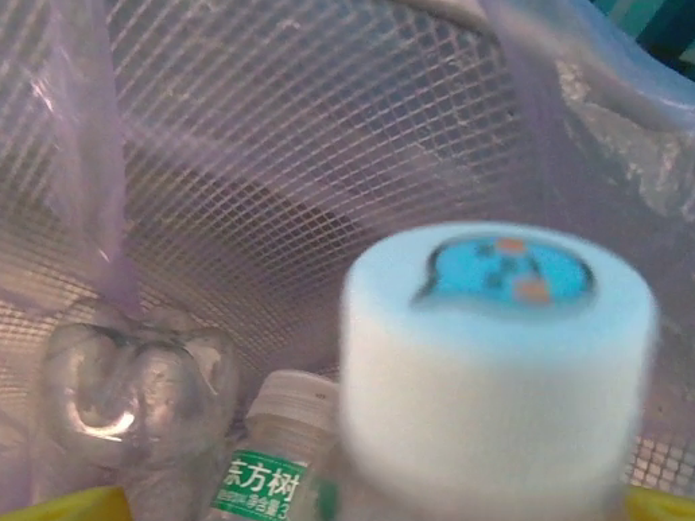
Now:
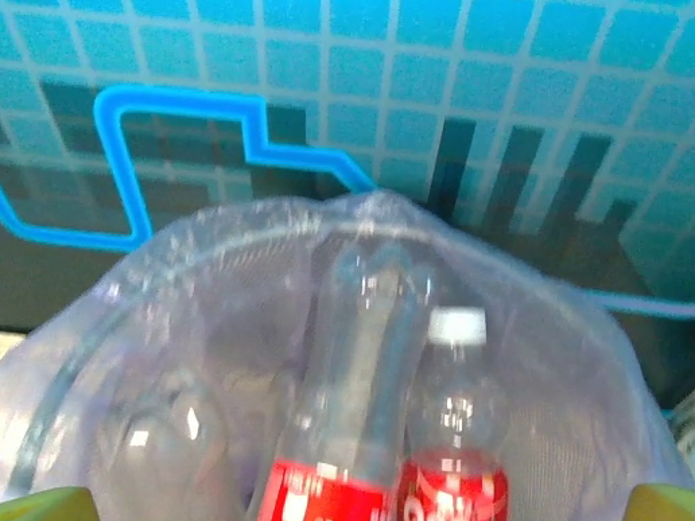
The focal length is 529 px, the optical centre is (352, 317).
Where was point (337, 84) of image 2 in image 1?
out of view
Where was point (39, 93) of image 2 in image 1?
out of view
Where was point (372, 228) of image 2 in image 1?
out of view
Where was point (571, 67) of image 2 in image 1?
out of view
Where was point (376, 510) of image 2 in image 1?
out of view
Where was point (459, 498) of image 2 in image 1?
out of view
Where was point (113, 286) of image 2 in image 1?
out of view
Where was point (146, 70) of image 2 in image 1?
out of view
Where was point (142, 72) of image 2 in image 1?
out of view
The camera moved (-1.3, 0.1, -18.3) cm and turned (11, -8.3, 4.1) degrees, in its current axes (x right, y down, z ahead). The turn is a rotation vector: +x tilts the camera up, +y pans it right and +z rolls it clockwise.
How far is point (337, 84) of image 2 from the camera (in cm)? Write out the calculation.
Same point in image 1: out of view, so can't triangulate
Depth: about 31.9 cm
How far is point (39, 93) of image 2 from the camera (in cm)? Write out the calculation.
Same point in image 1: out of view, so can't triangulate
Depth: about 34.3 cm
